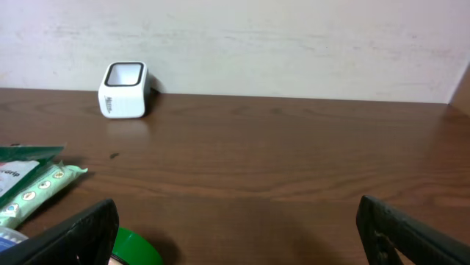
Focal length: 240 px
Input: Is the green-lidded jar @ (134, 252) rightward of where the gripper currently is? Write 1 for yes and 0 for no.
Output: 0
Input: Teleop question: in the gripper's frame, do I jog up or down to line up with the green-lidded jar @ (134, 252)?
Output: Shift down.
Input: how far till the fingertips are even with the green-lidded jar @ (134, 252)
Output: The green-lidded jar @ (134, 252): 60 mm.
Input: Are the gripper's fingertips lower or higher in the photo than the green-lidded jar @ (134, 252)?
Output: The gripper's fingertips are higher in the photo.
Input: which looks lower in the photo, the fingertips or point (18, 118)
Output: In the photo, the fingertips appear lower than point (18, 118).
